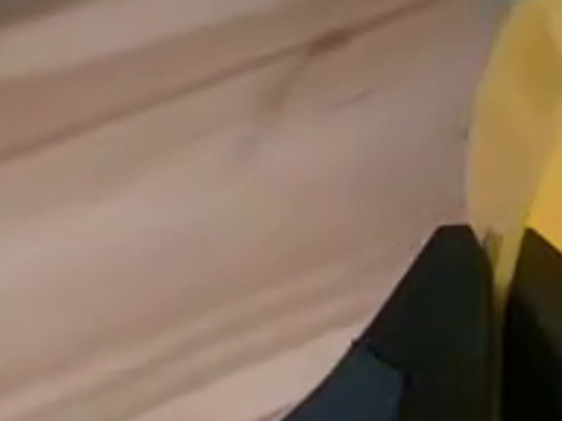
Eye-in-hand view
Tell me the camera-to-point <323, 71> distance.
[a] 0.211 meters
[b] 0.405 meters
b

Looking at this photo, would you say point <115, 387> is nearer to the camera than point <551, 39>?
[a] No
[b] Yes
a

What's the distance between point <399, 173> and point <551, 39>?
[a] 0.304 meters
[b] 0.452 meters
a

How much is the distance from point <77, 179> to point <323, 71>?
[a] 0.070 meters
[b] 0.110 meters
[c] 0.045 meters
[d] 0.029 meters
b

